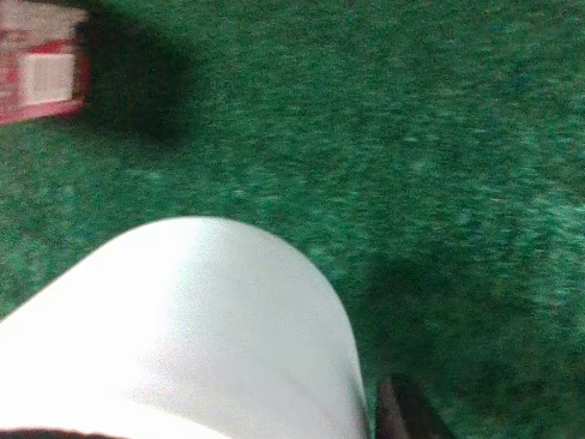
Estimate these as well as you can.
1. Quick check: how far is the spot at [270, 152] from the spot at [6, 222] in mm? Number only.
101
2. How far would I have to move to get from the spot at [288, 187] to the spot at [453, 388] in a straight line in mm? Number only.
99
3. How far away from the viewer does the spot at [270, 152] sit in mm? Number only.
263
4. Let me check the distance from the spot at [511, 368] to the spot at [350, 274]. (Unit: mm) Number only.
71
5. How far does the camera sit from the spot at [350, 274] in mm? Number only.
270
